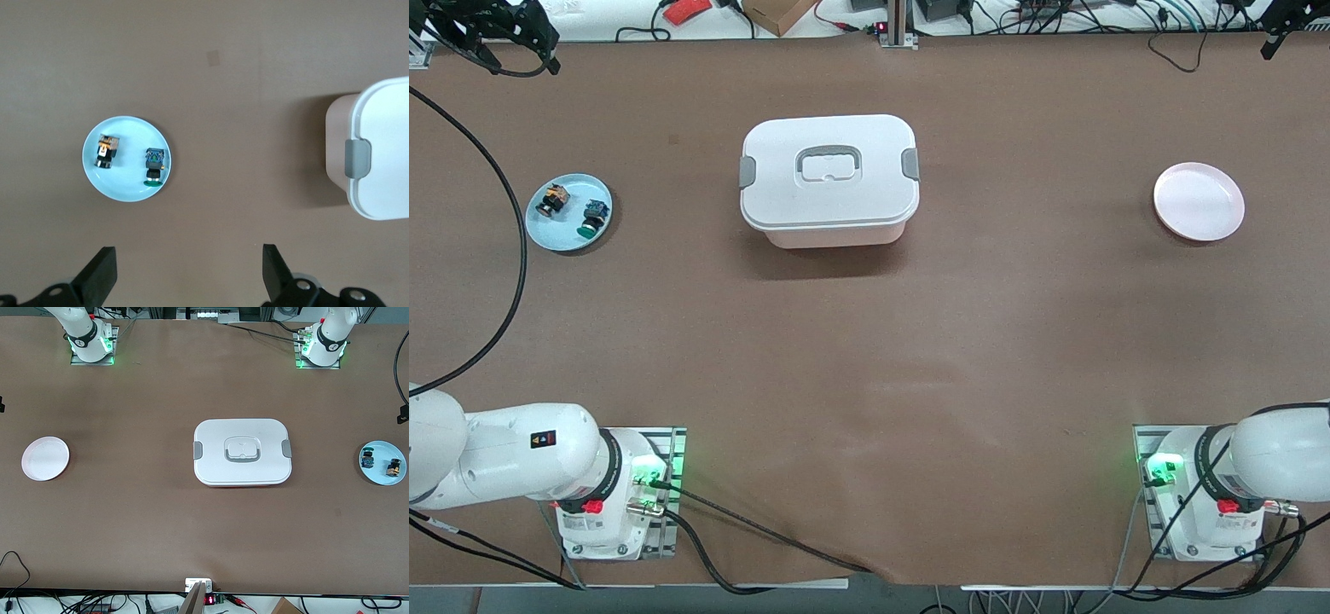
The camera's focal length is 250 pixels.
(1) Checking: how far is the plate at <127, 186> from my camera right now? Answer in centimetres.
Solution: ~54.1 centimetres
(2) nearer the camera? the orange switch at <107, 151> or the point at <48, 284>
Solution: the orange switch at <107, 151>
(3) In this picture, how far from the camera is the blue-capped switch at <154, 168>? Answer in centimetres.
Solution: ~50.9 centimetres
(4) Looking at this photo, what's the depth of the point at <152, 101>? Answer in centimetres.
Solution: ~51.0 centimetres
